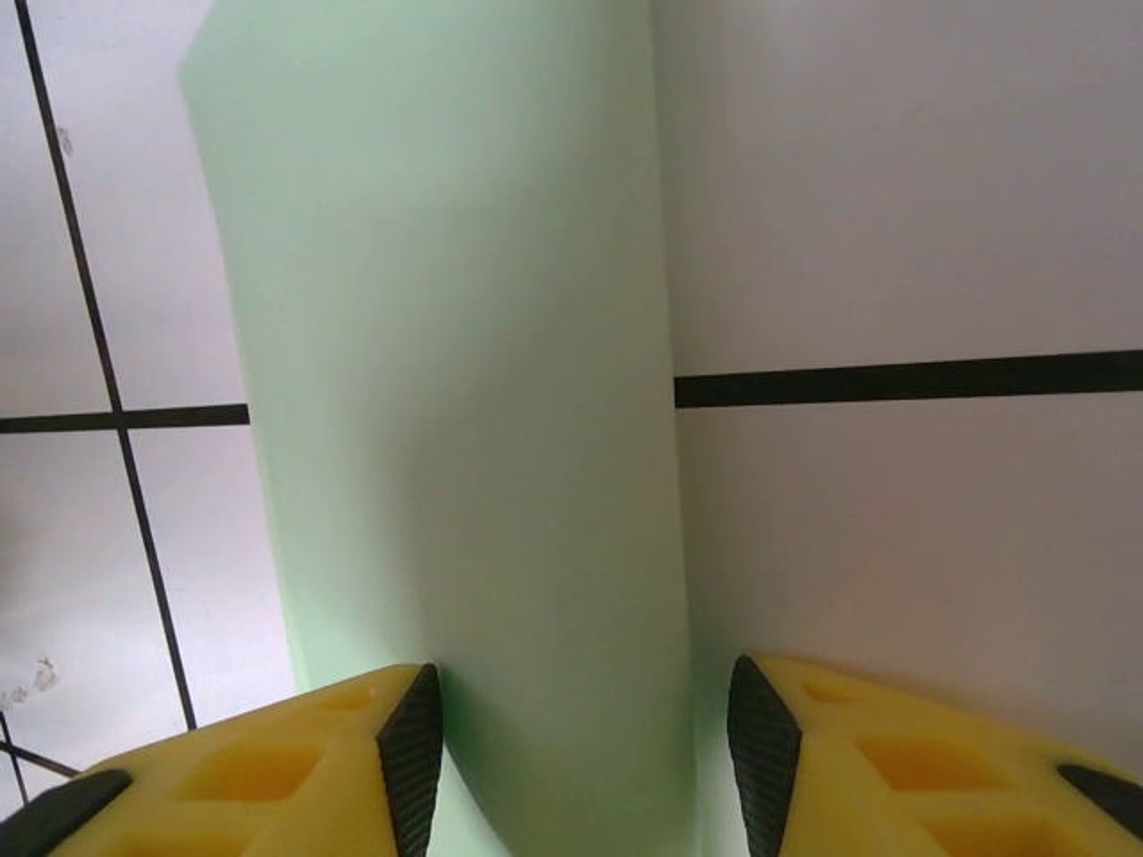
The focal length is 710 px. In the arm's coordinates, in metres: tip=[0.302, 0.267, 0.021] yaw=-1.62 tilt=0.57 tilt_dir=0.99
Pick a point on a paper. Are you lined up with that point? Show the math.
Paper: pixel (465, 411)
Where the gripper would land: (601, 680)
Error right in the image ≈ -0.021 m
Error up in the image ≈ 0.036 m
Image right, in the arm's axes = (cos(yaw), sin(yaw)) = (cos(-1.62), sin(-1.62)) = (-0.049, -0.999)
Image up, in the arm's axes = (-sin(yaw), cos(yaw)) = (0.999, -0.049)
Move = error right · image right + error up · image up = -0.021 · (-0.049, -0.999) + 0.036 · (0.999, -0.049) = (0.037, 0.019) m
Goal = tip + move = (0.302, 0.267) + (0.037, 0.019) = (0.339, 0.286) m
Distance to move = √(0.037² + 0.019²) = 0.042 m
Lined up (within 0.02 m)? 0.042 ≥ 0.02, so no
